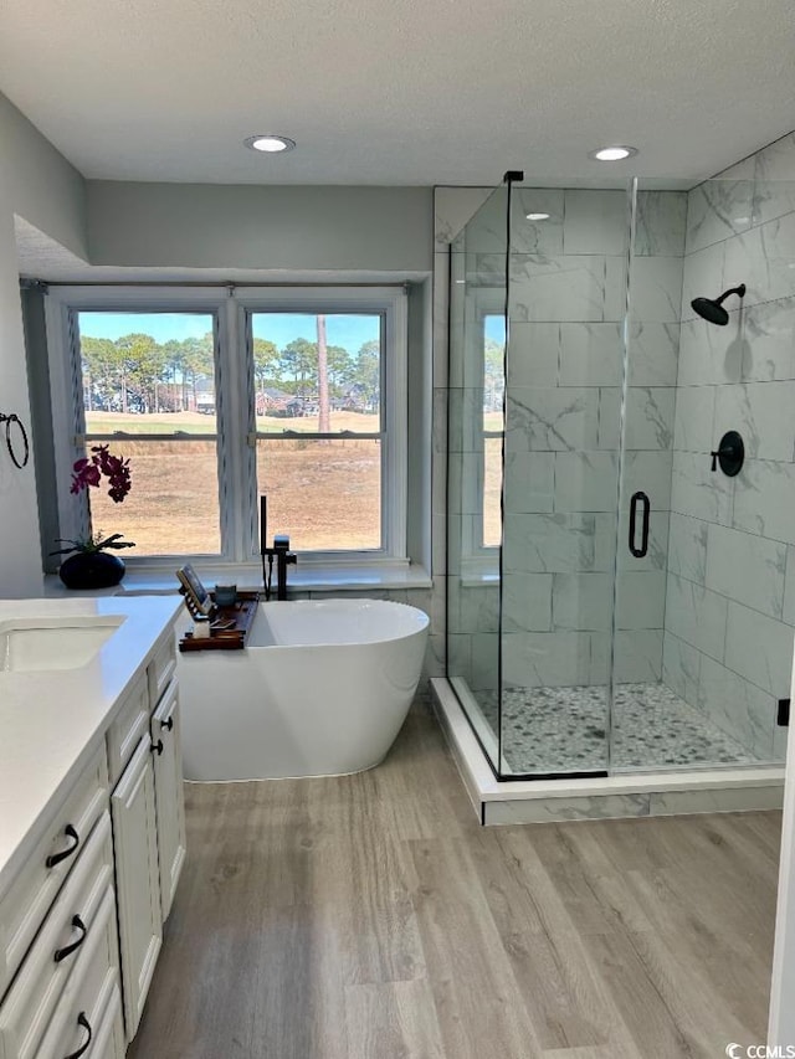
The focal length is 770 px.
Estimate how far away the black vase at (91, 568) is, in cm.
360.7
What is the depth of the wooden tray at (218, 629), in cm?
293.6
